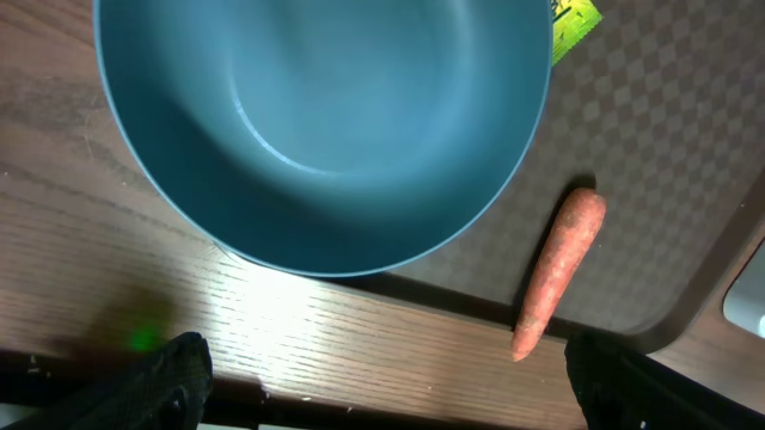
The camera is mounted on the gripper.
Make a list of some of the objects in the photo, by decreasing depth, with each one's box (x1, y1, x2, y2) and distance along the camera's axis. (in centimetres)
- gray tray: [343, 0, 765, 352], 27.2 cm
- orange carrot: [510, 189, 606, 361], 26.0 cm
- blue bowl: [94, 0, 552, 276], 22.3 cm

